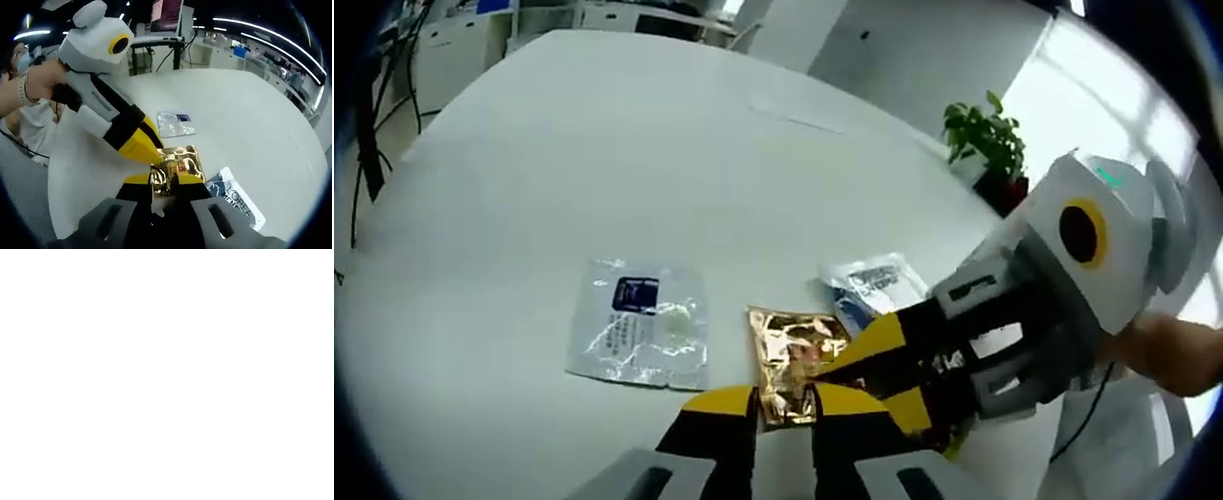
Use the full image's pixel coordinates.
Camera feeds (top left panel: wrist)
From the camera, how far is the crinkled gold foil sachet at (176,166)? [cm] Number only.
12.8

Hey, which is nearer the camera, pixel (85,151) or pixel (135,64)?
pixel (85,151)

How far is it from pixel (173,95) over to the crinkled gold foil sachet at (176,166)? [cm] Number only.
17.0

